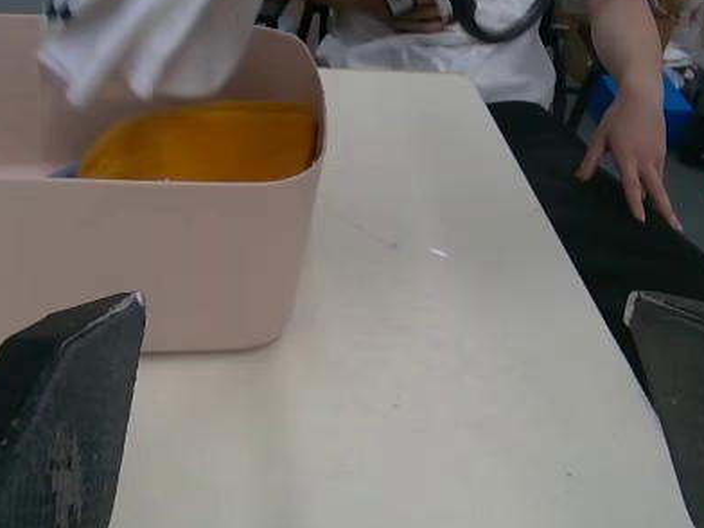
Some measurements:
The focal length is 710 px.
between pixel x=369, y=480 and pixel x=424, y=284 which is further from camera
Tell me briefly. That would be pixel x=424, y=284.
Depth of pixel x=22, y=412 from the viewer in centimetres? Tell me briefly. Maybe 6.3 cm.
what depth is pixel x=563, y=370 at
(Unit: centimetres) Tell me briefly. The camera is 33.3 cm from pixel x=563, y=370.
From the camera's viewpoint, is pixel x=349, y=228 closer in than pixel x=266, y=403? nope
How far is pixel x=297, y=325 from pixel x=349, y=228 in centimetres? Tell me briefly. Roughly 8.7 cm in a straight line.
